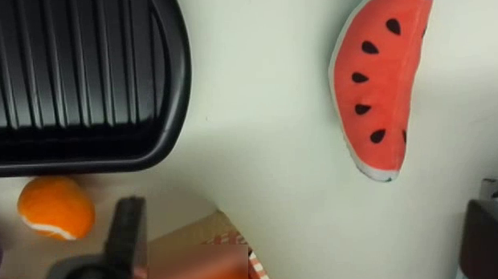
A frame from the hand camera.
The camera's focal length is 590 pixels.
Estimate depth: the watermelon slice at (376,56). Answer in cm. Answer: 37.1 cm.
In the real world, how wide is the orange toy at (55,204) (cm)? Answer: 5.2 cm.
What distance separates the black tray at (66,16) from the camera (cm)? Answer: 39.4 cm.
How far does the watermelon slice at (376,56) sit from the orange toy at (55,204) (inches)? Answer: 9.2 in.
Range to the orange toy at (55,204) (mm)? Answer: 407 mm.
